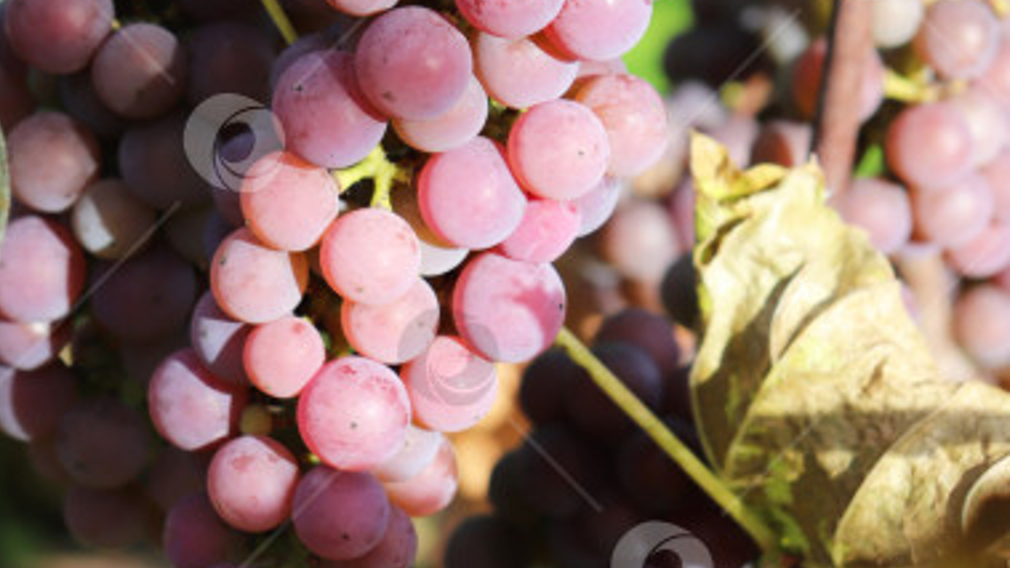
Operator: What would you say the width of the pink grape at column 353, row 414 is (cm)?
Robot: Roughly 1.6 centimetres.
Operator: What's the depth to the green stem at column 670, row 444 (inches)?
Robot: 15.3 inches from the camera.
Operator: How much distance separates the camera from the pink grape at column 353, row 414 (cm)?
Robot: The camera is 34.5 centimetres from the pink grape at column 353, row 414.
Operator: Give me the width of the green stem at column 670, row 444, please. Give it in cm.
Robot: 0.3 centimetres or so.
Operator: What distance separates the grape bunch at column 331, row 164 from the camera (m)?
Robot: The grape bunch at column 331, row 164 sits about 0.340 metres away.
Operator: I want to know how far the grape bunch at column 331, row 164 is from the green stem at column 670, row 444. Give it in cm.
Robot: They're about 8.4 centimetres apart.
